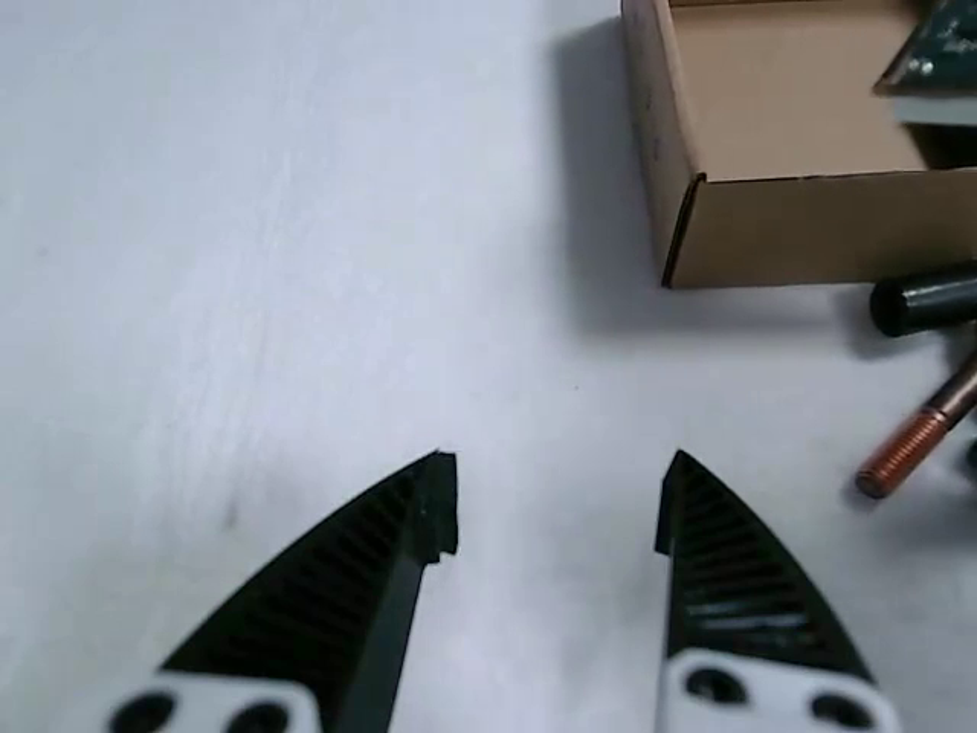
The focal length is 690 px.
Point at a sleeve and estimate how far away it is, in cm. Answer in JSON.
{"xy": [924, 300], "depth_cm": 20.2}
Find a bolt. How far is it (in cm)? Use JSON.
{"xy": [916, 435], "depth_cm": 19.0}
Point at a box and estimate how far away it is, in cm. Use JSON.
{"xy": [794, 229], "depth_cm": 19.9}
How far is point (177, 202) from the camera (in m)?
0.259
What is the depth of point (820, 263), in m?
0.213
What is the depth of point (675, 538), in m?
0.105
